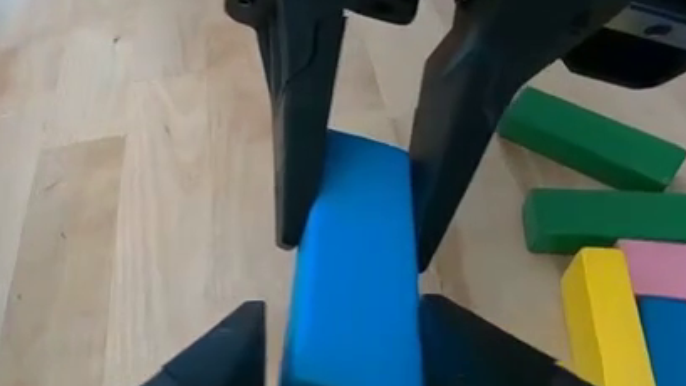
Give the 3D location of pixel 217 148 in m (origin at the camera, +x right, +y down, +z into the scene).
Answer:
(-0.065, -0.023, 0.278)

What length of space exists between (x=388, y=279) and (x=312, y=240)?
0.017m

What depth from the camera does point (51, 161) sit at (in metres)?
0.276

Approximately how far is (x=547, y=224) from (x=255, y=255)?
12.1 centimetres

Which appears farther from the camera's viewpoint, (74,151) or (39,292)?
(74,151)

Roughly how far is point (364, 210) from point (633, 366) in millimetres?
116

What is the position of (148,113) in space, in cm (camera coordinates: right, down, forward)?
(-10.9, -4.4, 29.8)

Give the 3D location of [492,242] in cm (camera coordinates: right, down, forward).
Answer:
(6.3, 2.1, 23.7)

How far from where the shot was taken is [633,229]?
223 millimetres

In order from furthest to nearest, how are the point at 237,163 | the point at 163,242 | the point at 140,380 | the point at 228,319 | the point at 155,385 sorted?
the point at 237,163, the point at 163,242, the point at 140,380, the point at 228,319, the point at 155,385

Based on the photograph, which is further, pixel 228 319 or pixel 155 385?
pixel 228 319

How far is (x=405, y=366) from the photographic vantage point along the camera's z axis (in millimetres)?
93

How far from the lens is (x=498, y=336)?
87mm

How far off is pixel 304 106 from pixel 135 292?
0.146 m

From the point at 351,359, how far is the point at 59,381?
16.2 centimetres

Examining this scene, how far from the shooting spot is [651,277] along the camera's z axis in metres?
0.208

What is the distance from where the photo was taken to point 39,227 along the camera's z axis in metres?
0.249

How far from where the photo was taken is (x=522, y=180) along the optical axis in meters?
0.259

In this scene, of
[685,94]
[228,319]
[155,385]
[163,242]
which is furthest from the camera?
[685,94]

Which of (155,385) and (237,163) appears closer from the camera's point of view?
(155,385)

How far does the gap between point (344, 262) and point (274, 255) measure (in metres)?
0.133

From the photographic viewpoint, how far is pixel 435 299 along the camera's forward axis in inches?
4.13

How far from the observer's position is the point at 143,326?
0.213 meters
